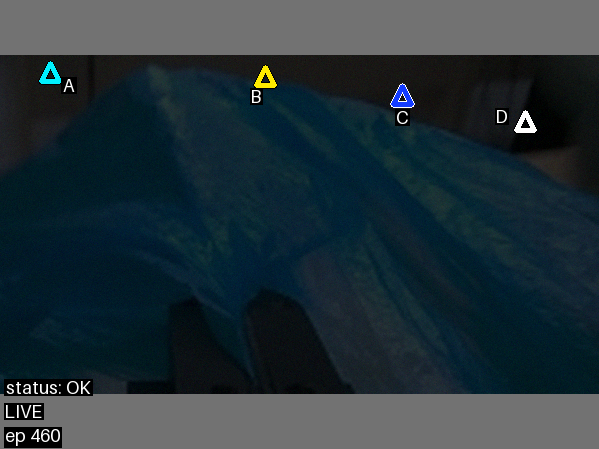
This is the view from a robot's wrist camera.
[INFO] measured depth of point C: 217 cm
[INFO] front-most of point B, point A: Point A
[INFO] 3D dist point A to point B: 52 cm
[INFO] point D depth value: 168 cm
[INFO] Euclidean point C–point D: 55 cm
